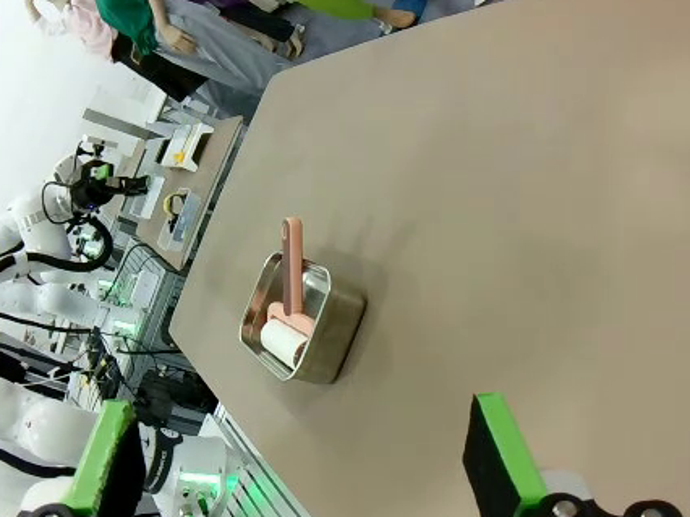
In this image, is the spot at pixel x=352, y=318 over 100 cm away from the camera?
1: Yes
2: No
2
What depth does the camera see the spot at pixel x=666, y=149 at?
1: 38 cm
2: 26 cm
1
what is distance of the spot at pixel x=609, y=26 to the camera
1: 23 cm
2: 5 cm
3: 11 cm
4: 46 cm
4
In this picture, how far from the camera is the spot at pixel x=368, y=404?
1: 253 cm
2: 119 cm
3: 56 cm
3
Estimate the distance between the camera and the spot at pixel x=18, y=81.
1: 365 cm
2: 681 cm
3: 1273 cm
1
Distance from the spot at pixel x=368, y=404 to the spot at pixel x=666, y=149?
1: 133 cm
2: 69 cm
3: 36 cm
3
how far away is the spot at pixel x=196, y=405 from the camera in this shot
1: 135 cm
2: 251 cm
2
